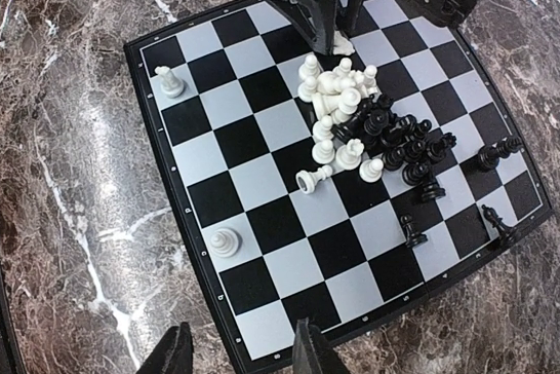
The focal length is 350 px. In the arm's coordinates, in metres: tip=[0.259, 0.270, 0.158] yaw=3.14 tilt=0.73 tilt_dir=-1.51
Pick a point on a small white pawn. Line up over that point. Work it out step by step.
Small white pawn: at (307, 180)
Where the gripper would land: (256, 298)
Gap right in the picture ≈ 0.034 m
Gap up in the picture ≈ 0.075 m
Picture right, in the arm's axes = (cos(yaw), sin(yaw)) = (cos(3.14), sin(3.14)) = (-1.000, 0.002)
Picture up, in the arm's axes = (-sin(yaw), cos(yaw)) = (-0.002, -1.000)
Move = gap right × picture right + gap up × picture up = 0.034 × (-1.000, 0.002) + 0.075 × (-0.002, -1.000) = (-0.034, -0.075) m
Target = tip + move = (0.259, 0.270) + (-0.034, -0.075) = (0.225, 0.195) m
Length of the move = √((-0.034)² + (-0.075)²) = 0.082 m
Lined up to begin with (within 0.02 m)? 0.082 ≥ 0.02, so no
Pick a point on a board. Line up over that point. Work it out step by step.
Board: at (323, 255)
Where the gripper would land: (256, 298)
Gap right in the picture ≈ 0.045 m
Gap up in the picture ≈ 0.028 m
Picture right, in the arm's axes = (cos(yaw), sin(yaw)) = (cos(3.14), sin(3.14)) = (-1.000, 0.002)
Picture up, in the arm's axes = (-sin(yaw), cos(yaw)) = (-0.002, -1.000)
Move = gap right × picture right + gap up × picture up = 0.045 × (-1.000, 0.002) + 0.028 × (-0.002, -1.000) = (-0.045, -0.028) m
Target = tip + move = (0.259, 0.270) + (-0.045, -0.028) = (0.214, 0.242) m
Length of the move = √((-0.045)² + (-0.028)²) = 0.053 m
Lined up to begin with (within 0.02 m)? 0.053 ≥ 0.02, so no
